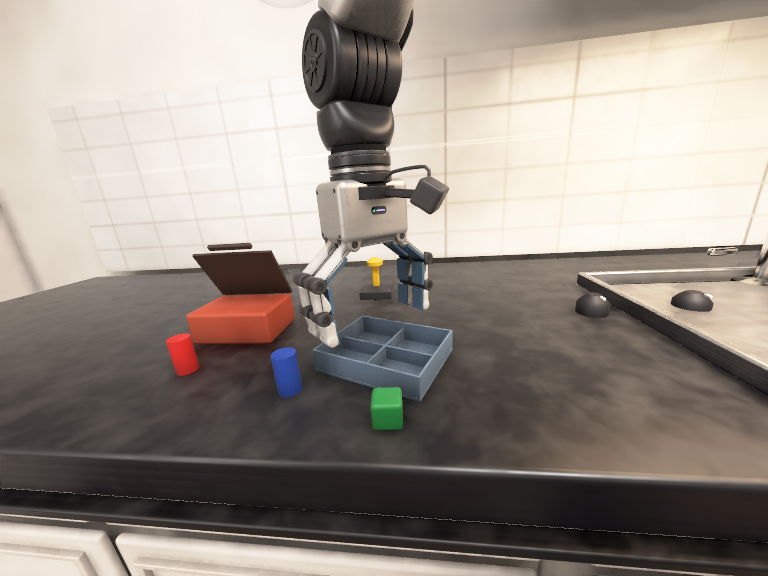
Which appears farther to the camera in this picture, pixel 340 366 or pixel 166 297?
pixel 166 297

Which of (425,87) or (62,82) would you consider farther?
(62,82)

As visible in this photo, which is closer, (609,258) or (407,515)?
(407,515)

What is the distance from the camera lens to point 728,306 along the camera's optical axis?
1.545 ft

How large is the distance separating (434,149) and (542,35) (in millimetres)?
399

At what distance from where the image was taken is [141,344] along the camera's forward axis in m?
0.503

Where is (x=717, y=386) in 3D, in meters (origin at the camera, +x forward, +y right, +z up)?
(0.309, 0.353, -0.104)

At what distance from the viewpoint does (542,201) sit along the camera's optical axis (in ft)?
2.700

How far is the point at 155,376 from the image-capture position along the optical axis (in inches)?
15.84

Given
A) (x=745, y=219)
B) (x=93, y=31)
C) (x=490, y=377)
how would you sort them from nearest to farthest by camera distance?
(x=490, y=377) → (x=745, y=219) → (x=93, y=31)

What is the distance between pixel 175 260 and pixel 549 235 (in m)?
1.216

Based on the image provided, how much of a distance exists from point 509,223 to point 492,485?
760 mm

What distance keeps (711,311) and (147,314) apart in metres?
1.056

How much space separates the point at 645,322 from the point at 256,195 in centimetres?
98.4

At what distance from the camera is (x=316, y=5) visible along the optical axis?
80.8cm

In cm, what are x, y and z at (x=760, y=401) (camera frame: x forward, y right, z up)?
(28.5, 36.8, -11.1)

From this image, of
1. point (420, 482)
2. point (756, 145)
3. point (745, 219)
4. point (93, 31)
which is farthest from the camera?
point (93, 31)

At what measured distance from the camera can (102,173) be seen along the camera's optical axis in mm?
944

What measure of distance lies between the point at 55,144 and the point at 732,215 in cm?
211.0

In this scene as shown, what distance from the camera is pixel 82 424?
31.9 centimetres

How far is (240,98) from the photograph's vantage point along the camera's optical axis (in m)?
0.829

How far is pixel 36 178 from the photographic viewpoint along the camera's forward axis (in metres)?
1.062

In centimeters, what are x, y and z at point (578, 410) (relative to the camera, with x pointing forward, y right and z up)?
(29.0, 19.3, -12.2)
